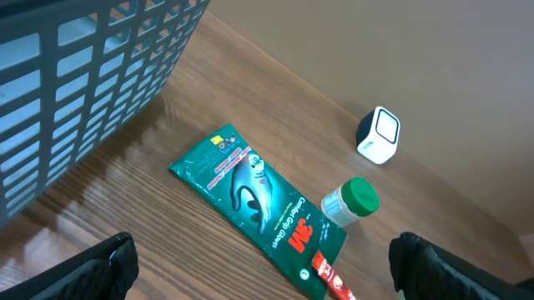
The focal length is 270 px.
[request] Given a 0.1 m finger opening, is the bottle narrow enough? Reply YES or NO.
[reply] YES.
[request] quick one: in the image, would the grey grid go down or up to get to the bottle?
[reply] Down.
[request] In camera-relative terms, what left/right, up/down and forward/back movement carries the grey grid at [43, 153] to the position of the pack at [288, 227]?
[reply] Right by 0.219 m, down by 0.118 m, forward by 0.196 m.
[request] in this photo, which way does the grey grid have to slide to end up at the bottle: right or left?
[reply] Right.
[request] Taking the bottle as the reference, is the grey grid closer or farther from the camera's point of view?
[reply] Closer.
